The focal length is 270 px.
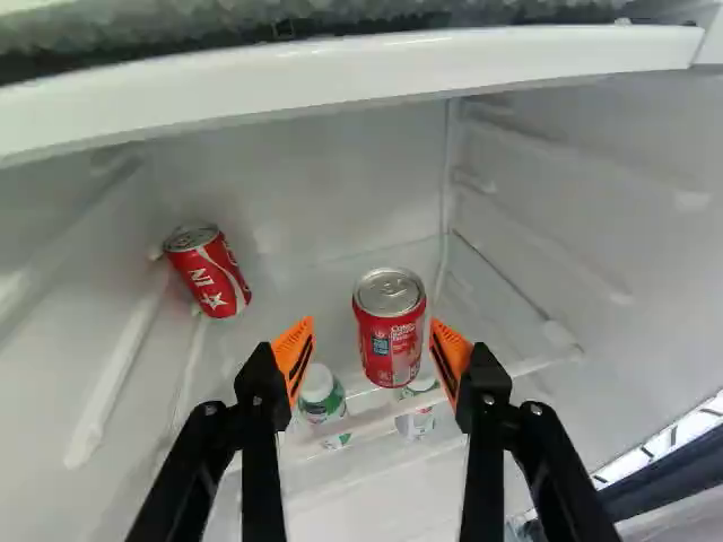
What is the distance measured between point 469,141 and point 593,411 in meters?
0.35

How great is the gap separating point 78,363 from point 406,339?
0.715 feet

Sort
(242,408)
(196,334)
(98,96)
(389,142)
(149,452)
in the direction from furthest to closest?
1. (389,142)
2. (196,334)
3. (149,452)
4. (242,408)
5. (98,96)

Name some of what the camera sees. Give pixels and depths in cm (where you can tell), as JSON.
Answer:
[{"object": "green-labelled bottle", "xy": [320, 395], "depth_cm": 29.5}, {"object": "glass shelf", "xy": [540, 361]}, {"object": "tilted red can", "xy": [209, 271], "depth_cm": 28.8}, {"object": "upright red Coke can", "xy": [391, 339], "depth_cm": 20.0}]

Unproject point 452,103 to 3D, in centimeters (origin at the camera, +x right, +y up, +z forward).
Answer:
(10.3, 23.8, 35.1)

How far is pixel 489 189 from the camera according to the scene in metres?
0.34

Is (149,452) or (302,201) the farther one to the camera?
(302,201)

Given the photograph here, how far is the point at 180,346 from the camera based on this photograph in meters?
0.28

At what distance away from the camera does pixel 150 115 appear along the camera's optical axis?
7.7 centimetres

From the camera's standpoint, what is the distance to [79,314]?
175 mm

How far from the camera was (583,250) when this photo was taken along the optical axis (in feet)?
0.78

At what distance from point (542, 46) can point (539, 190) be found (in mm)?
204

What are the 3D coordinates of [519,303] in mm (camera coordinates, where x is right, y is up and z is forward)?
(181, -24, 335)

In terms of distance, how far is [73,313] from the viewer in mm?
171

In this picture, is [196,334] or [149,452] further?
[196,334]

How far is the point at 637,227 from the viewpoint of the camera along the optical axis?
0.19 meters

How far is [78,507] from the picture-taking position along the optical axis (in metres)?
0.14

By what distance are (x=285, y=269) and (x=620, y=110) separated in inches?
15.99
